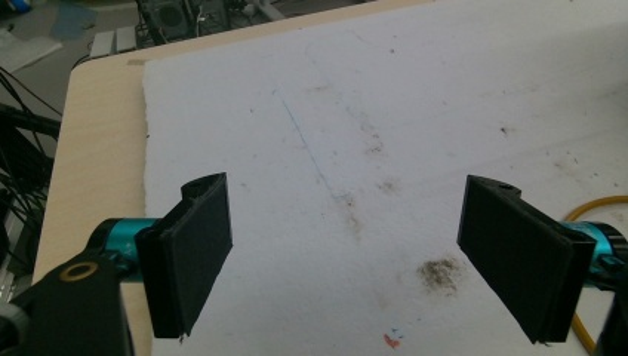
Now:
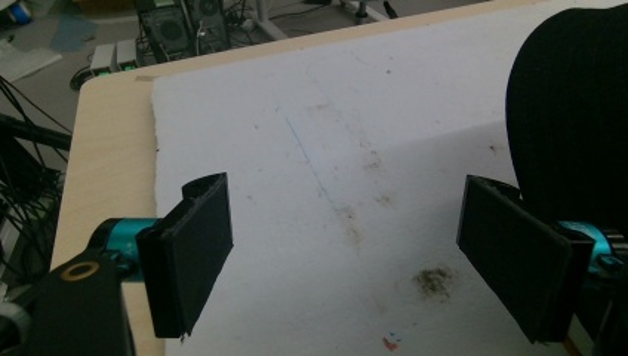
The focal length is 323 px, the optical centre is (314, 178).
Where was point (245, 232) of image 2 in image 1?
[238, 221]
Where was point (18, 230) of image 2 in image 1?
[22, 222]
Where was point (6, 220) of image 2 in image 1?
[10, 211]
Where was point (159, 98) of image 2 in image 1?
[150, 82]
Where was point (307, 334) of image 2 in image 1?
[302, 330]
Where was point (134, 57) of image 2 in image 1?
[133, 44]
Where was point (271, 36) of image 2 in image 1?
[271, 19]
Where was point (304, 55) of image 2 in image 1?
[303, 35]
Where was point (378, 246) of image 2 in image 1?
[379, 236]
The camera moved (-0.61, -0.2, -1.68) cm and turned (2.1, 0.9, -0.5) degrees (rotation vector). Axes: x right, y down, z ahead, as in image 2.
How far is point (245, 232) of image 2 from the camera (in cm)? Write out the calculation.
Match in image 1: (238, 221)
Lens distortion: small
With the camera's turn undone = (238, 221) rotated by (-2.1, -0.9, 0.5) degrees = (232, 233)
Disparity in x = 232 - 245 = -13 px
Pixels from centre = 232 - 314 = -82 px
Depth = (focal length * move right - pixels from centre * move ahead) / disparity = (323 * (-0.61) - (-82) * (-1.68)) / (-13) = (-197.03 - 137.76) / (-13) = -334.79 / (-13) = 25.8 cm
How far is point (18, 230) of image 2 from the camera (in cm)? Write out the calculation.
Match in image 1: (22, 222)
Lens distortion: small
With the camera's turn undone = (22, 222) rotated by (-2.1, -0.9, 0.5) degrees = (11, 232)
Disparity in x = 11 - 18 = -7 px, too small to triangulate
Estimated depth: about 90.7 cm
